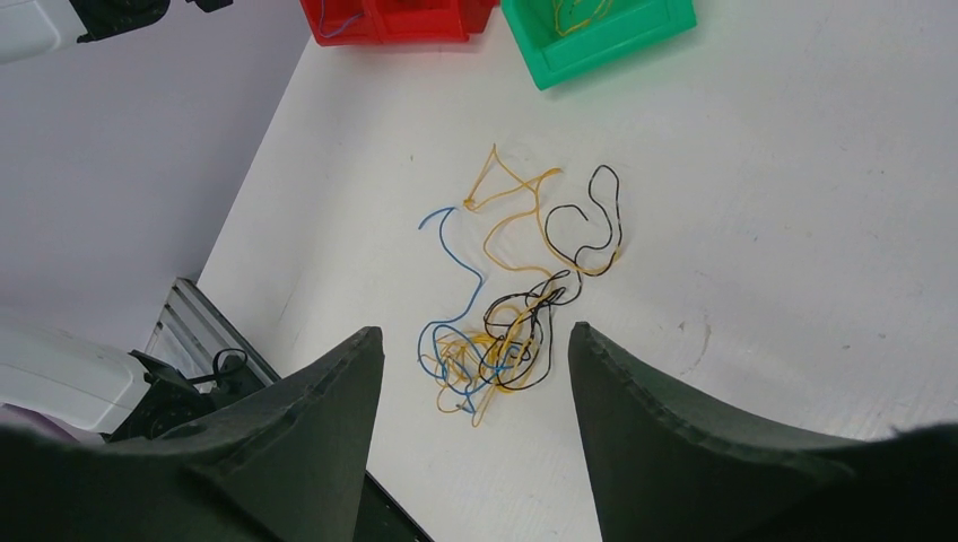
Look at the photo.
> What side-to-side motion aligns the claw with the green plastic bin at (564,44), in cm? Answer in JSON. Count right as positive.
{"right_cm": 6.4}
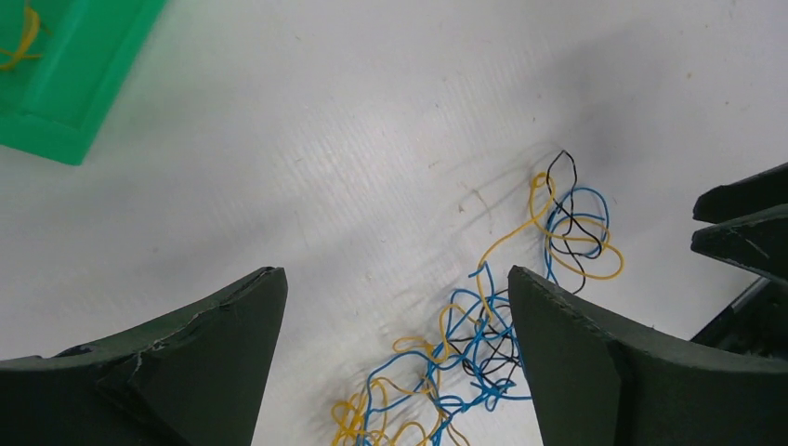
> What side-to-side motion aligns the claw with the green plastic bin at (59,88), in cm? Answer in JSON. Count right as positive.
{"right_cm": -13.5}
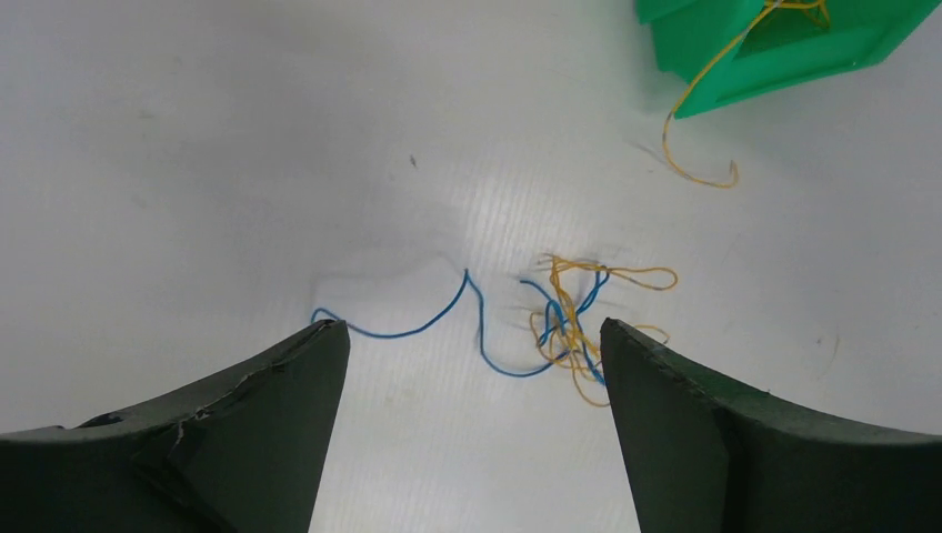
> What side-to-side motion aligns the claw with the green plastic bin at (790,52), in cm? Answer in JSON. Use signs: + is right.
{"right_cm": 16.2}
